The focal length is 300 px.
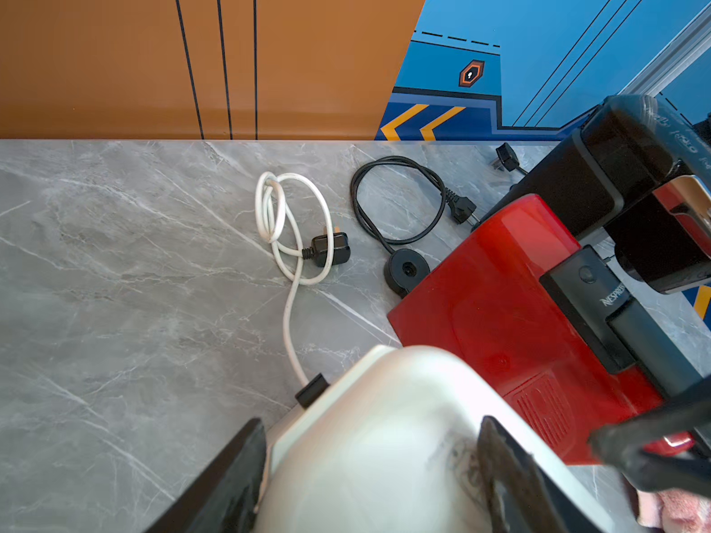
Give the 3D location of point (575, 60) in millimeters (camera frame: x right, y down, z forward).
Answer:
(403, -352, 522)

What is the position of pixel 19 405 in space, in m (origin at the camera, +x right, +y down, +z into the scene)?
(-0.265, 0.103, 0.258)

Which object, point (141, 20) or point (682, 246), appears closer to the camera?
point (682, 246)

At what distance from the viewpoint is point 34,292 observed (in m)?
0.296

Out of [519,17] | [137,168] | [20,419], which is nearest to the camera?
[20,419]

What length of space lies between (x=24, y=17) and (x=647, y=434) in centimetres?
53.8

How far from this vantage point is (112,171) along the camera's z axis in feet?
1.213

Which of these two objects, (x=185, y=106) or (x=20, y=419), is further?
(x=185, y=106)

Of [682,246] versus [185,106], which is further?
[185,106]

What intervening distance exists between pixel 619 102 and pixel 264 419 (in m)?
0.449

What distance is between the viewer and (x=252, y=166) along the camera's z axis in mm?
423

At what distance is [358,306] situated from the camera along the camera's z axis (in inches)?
14.46

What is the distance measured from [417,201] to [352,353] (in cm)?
25.2

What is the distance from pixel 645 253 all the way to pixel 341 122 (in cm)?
43.1

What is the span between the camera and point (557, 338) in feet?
0.689

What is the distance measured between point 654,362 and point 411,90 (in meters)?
0.449

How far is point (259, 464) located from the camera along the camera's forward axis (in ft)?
0.291

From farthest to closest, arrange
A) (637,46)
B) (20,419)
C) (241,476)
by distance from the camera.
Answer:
(637,46) → (20,419) → (241,476)

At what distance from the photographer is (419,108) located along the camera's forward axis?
0.515 meters

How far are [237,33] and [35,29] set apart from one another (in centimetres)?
17.7

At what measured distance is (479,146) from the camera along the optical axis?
590 millimetres

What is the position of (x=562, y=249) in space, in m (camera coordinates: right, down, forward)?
(0.154, -0.012, 0.215)

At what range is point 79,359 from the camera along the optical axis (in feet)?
0.921
